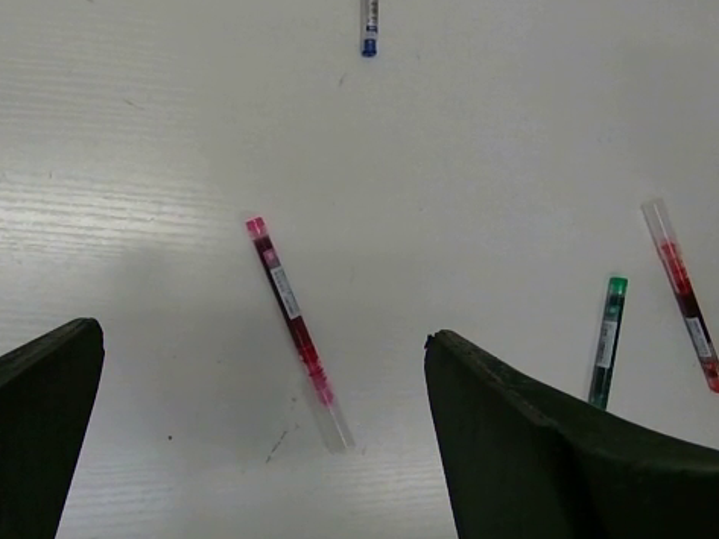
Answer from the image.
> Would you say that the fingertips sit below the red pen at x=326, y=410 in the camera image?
no
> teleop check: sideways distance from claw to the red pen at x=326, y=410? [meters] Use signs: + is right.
0.029
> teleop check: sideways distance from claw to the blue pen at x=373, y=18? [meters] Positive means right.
0.054
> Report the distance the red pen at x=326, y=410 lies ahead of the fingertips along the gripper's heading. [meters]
0.073
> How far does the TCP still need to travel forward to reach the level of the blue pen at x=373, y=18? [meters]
0.243
